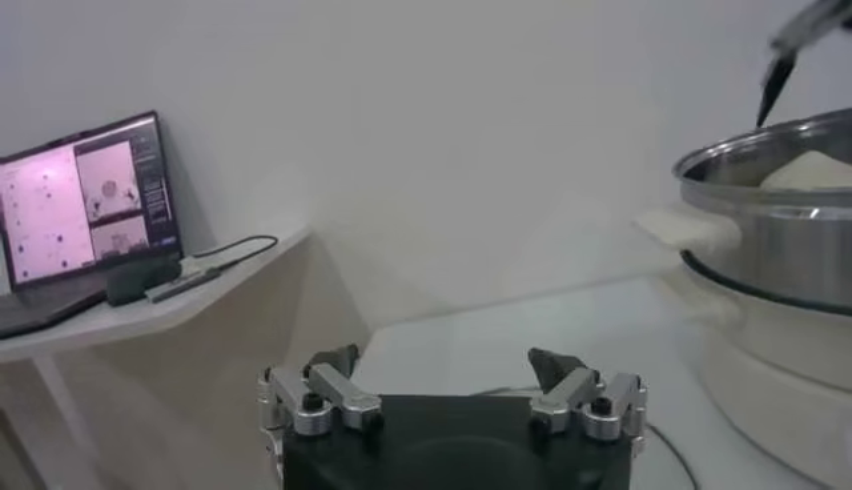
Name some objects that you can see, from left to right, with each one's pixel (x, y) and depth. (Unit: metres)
black laptop: [75, 208]; 0.789 m
white electric steamer pot: [760, 229]; 0.278 m

